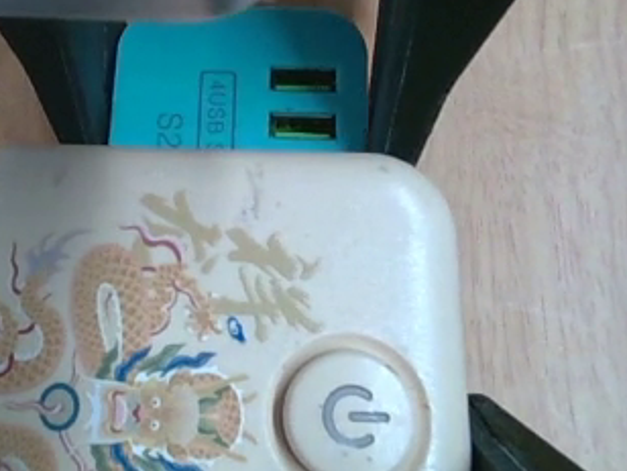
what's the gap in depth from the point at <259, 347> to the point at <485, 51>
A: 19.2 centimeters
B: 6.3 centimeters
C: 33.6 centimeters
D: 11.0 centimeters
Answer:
D
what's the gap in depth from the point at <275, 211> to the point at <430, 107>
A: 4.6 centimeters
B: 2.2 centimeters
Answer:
A
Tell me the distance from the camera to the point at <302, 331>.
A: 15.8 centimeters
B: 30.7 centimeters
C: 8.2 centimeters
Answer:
C
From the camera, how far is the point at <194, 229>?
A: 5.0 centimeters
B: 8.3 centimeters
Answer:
B
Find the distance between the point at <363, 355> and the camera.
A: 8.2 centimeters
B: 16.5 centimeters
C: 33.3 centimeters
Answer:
A
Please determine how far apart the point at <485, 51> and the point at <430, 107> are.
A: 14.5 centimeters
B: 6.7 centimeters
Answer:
B
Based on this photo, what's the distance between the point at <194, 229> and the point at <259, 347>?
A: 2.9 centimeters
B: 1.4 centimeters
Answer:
B
